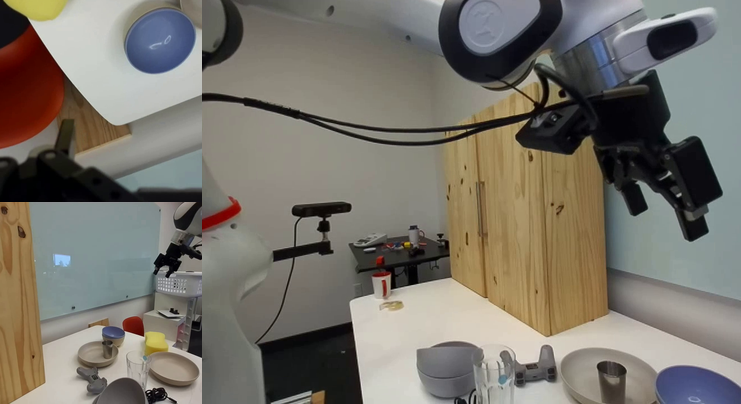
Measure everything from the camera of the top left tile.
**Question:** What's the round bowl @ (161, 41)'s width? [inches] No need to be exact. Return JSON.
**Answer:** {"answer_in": 6}

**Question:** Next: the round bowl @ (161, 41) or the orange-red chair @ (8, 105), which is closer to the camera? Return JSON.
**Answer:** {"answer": "round bowl"}

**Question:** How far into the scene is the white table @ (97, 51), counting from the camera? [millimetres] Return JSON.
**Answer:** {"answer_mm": 668}

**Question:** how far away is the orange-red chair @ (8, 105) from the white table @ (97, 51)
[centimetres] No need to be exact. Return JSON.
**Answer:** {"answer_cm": 38}

